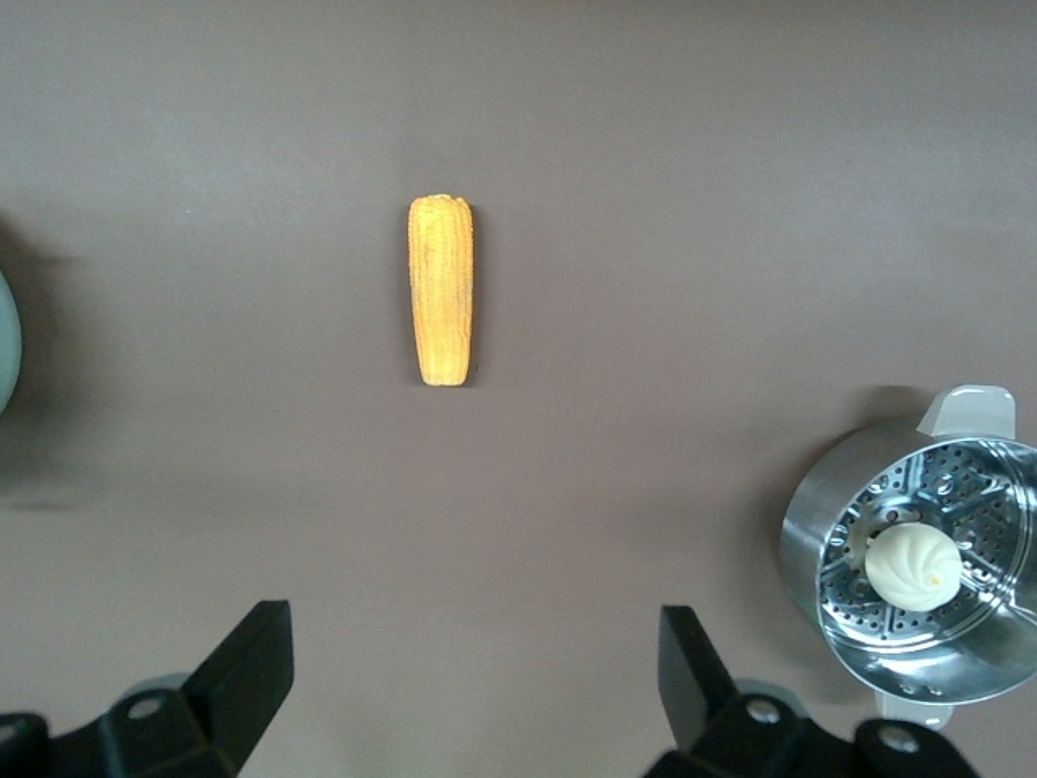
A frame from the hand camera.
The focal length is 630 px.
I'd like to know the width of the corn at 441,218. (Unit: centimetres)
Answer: 4.8
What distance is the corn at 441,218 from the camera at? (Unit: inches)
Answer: 19.3
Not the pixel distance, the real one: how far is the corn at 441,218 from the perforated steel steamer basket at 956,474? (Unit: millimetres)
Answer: 520
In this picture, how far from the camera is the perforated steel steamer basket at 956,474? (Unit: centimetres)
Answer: 57.6
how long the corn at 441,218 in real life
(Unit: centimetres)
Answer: 15.2
